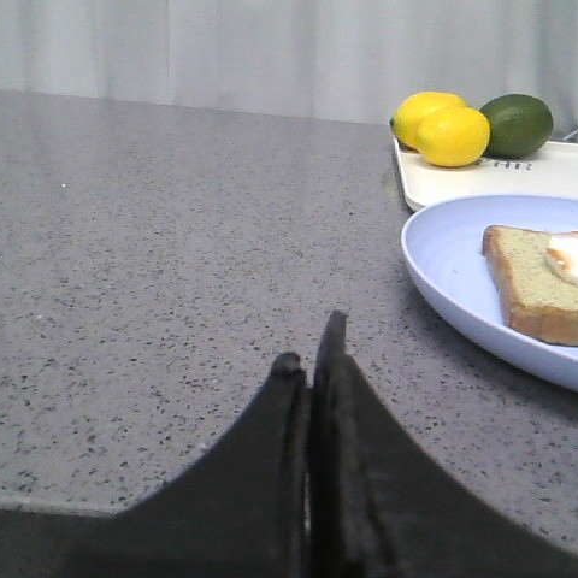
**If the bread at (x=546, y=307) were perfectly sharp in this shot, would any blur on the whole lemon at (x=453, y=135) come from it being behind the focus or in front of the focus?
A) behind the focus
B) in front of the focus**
A)

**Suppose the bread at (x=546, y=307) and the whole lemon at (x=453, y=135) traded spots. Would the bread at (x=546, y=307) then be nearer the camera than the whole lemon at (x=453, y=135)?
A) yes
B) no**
B)

